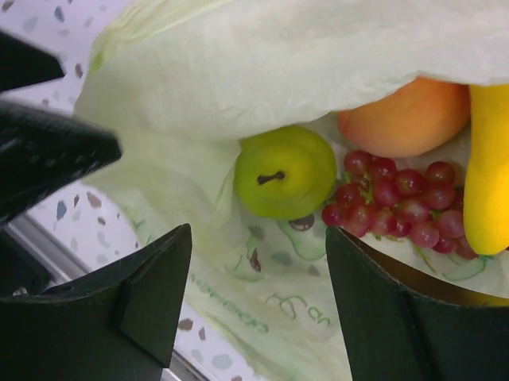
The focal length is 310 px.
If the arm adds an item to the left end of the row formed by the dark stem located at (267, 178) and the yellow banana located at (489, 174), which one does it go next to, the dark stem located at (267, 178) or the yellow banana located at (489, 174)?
the dark stem

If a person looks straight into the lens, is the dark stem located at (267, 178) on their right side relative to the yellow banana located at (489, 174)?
yes

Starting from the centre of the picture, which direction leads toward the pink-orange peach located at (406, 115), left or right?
right

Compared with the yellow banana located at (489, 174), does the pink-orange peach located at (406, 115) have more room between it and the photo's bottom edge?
yes

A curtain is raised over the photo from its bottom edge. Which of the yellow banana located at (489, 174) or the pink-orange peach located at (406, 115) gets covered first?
the yellow banana

